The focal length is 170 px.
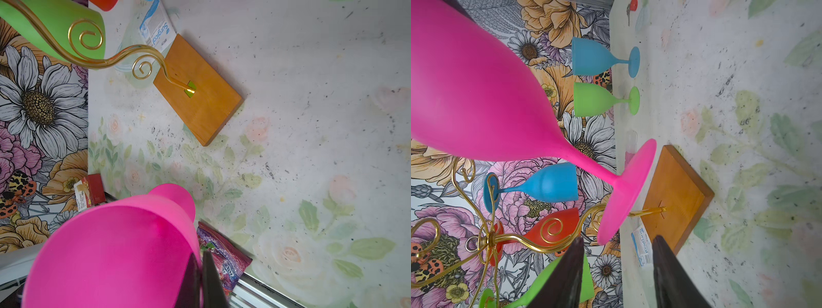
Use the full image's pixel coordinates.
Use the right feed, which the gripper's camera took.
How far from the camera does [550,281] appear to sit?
0.221 feet

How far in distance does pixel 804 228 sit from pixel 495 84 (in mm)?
270

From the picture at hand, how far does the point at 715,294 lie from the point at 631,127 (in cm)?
39.3

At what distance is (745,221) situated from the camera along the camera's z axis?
0.210 m

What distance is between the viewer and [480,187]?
1.931 feet

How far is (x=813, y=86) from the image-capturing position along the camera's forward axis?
145 millimetres

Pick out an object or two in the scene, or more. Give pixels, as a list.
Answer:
- gold wire wine glass rack (490, 238)

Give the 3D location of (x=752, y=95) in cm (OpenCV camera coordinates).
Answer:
(15.4, -6.2, 19.1)

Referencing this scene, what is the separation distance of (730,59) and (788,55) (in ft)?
0.210

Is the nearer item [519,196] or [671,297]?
[671,297]

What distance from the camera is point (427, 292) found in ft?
1.814

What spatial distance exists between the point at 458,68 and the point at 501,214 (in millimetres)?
649

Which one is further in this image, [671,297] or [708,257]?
[708,257]

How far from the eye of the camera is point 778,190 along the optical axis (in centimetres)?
17.5

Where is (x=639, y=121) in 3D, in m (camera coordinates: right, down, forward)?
(0.062, -0.084, 0.474)

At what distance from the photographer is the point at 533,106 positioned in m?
0.117

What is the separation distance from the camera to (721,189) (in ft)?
0.783

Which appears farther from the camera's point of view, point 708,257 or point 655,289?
point 708,257
